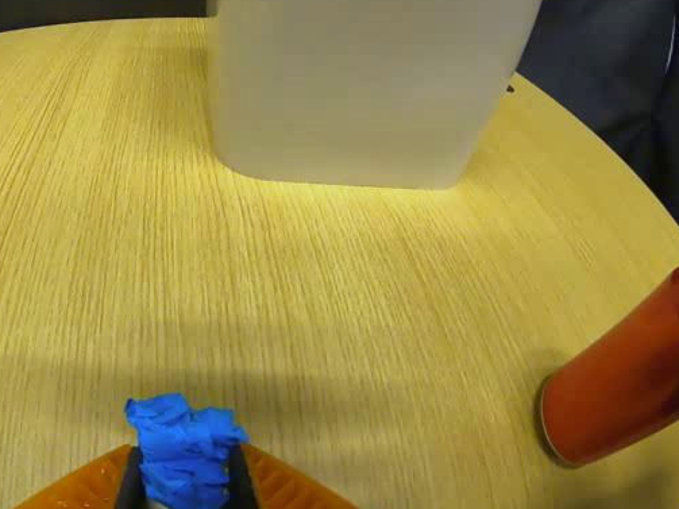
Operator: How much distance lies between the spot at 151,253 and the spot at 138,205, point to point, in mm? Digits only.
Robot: 38
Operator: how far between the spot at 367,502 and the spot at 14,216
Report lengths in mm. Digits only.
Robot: 235
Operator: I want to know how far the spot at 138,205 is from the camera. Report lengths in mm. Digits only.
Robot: 210
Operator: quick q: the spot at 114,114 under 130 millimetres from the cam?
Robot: nope
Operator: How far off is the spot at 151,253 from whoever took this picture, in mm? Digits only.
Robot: 193
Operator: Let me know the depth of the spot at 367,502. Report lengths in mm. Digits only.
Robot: 141
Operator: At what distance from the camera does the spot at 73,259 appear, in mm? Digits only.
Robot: 176
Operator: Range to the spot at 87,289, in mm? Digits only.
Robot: 169
